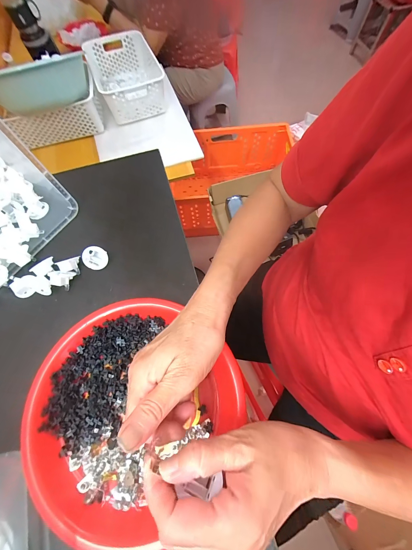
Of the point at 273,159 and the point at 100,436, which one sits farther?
the point at 273,159

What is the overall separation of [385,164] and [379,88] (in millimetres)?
53

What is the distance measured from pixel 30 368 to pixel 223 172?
1289 millimetres

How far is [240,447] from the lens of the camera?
0.541 feet

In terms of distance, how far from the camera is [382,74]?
165 millimetres

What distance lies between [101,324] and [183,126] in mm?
735

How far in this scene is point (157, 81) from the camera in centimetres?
72.2

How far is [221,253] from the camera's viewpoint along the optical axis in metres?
0.244

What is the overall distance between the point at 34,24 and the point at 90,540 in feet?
3.993

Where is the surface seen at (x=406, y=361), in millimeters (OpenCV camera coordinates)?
(169, 72, 195)

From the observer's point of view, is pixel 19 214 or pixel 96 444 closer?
pixel 96 444

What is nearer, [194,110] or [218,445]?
[218,445]

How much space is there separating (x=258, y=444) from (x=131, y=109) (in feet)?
3.094

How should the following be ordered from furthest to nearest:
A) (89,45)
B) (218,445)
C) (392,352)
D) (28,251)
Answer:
1. (89,45)
2. (28,251)
3. (392,352)
4. (218,445)

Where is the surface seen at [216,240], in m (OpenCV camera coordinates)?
(0.057, -0.183, 1.223)

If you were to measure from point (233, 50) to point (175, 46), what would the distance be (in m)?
1.003

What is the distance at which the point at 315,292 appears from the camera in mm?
284

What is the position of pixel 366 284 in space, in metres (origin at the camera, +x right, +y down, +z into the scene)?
(0.148, 0.009, 0.214)

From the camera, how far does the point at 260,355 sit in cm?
48.8

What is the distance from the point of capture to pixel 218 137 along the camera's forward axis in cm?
114.4

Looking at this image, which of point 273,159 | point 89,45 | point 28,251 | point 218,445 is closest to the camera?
point 218,445

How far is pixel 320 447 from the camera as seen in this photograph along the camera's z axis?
7.11 inches

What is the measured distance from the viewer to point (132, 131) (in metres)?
0.798
